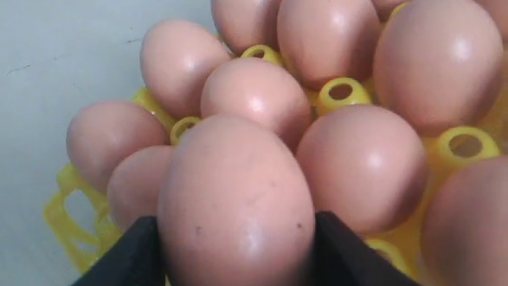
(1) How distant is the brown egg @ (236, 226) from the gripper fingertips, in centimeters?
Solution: ~2.9 centimeters
